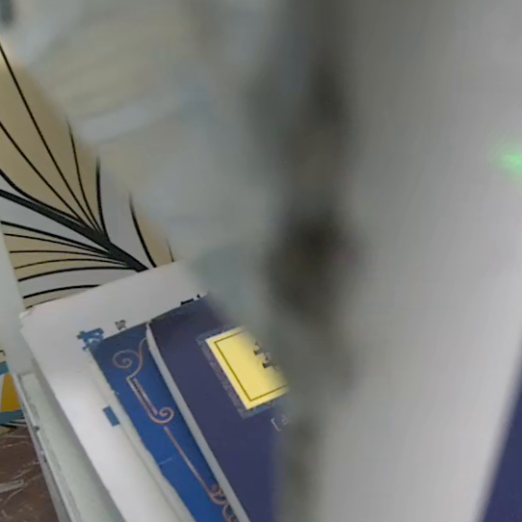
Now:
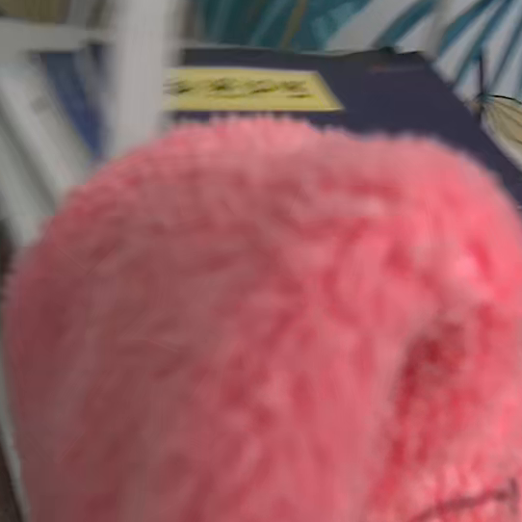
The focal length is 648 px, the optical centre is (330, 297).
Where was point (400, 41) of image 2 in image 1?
hidden
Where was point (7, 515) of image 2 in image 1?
out of view
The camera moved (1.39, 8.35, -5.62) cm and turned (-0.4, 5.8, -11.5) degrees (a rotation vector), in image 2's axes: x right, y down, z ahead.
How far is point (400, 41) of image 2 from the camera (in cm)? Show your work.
In image 1: hidden, so can't triangulate
Depth ~ 64.5 cm
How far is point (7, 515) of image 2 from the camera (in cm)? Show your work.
In image 1: out of view, so can't triangulate
Depth ~ 34.0 cm
